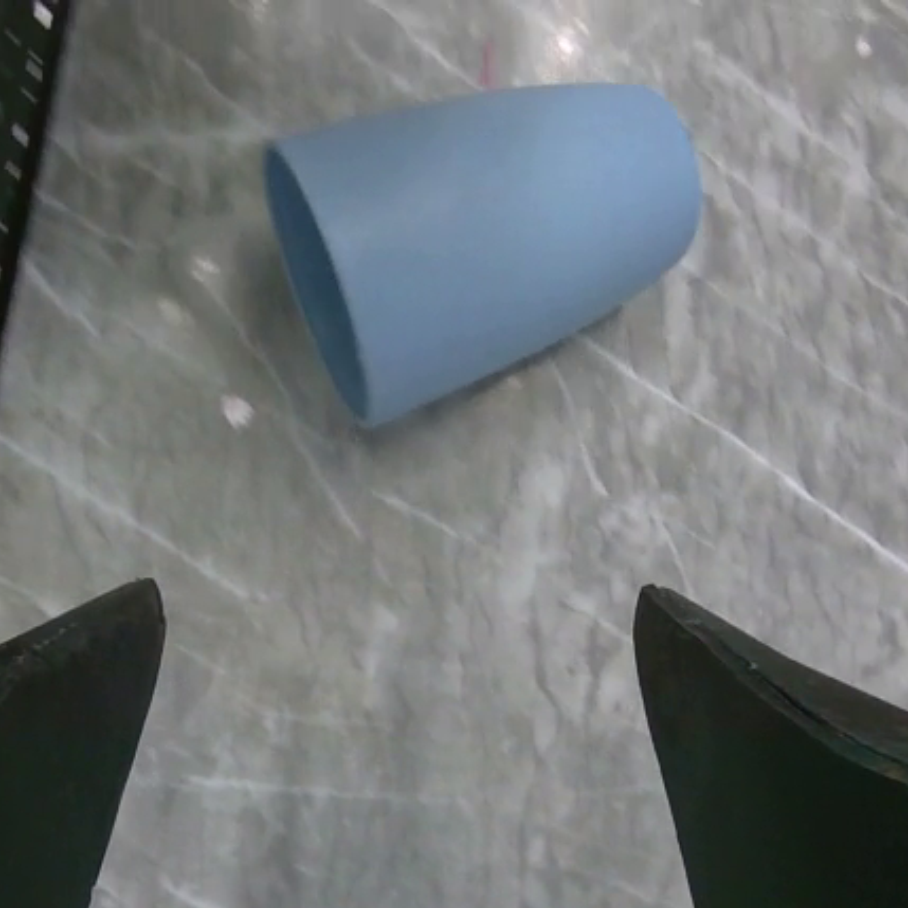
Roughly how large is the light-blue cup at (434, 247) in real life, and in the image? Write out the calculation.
Real span ≈ 11.8 cm
Endpoints: (294, 294), (694, 161)
Apparent span = √((694 − 294)² + (294 − 161)²) = 422 px
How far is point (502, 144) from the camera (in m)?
0.204
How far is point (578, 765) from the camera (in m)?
0.271
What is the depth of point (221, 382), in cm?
26.0
